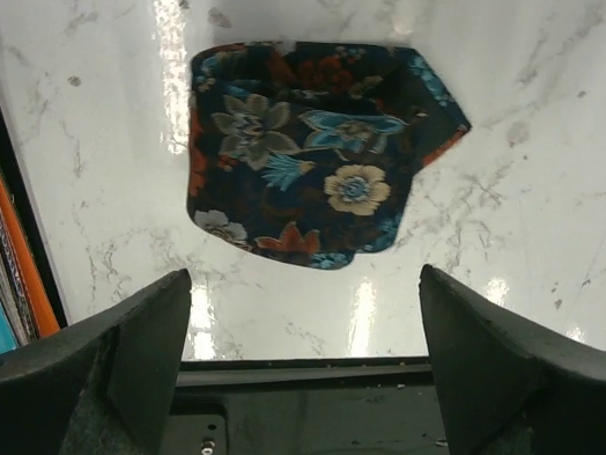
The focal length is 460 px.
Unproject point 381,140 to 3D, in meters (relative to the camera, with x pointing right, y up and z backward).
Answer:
(0.031, 0.034, -0.178)

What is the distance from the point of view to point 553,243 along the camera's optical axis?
0.284 meters

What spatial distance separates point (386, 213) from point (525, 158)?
0.359 ft

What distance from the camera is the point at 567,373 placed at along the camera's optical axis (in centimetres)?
6.6

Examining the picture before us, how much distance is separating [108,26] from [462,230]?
21.8 centimetres

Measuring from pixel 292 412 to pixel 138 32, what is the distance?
0.901ft

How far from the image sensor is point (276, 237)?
194mm

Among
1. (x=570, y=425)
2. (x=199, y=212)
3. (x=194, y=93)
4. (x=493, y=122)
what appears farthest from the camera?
(x=493, y=122)

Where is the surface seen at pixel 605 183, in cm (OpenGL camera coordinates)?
(18.0, 2.6, -26.4)

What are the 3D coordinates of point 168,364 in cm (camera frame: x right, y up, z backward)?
(-3.6, -3.7, -12.4)

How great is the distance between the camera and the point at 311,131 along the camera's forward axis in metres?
0.167

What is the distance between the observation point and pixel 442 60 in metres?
0.221

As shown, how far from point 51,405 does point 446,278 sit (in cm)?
10.3

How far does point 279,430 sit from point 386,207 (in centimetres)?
23.3

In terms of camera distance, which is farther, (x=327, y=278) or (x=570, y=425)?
(x=327, y=278)

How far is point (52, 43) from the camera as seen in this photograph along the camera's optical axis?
0.669 feet

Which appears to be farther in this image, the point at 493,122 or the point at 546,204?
the point at 546,204

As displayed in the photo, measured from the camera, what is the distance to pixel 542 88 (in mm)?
232

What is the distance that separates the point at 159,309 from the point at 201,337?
19.6 centimetres

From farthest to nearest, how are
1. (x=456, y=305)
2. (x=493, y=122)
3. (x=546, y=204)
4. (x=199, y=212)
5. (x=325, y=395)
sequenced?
(x=325, y=395), (x=546, y=204), (x=493, y=122), (x=199, y=212), (x=456, y=305)

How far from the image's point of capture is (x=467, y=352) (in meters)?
0.104

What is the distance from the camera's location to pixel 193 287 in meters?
0.280

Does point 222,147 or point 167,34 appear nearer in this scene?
point 222,147
